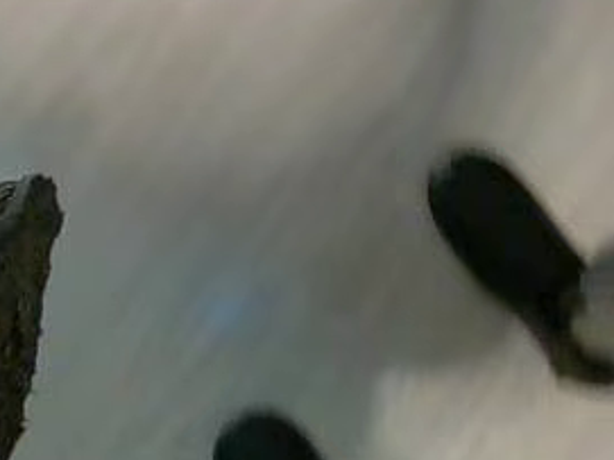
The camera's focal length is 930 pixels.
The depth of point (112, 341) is 61.6 centimeters.
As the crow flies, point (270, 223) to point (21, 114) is 18.3 centimeters.
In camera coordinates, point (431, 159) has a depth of 65.0 centimeters.
